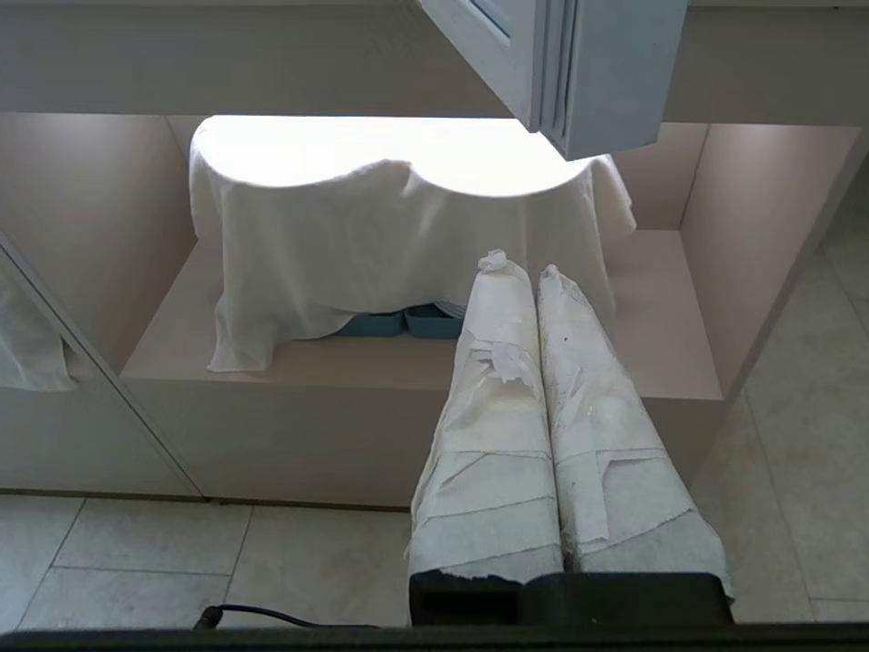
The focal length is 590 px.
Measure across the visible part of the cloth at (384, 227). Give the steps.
Real size ~ 58.2 cm
Opposite edges: (208, 246), (629, 201)
Size in the image = sqrt((629 - 208)**2 + (246 - 201)**2) = 423 px
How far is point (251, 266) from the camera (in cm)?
73.8
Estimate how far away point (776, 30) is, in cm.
41.2
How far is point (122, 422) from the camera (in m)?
0.88
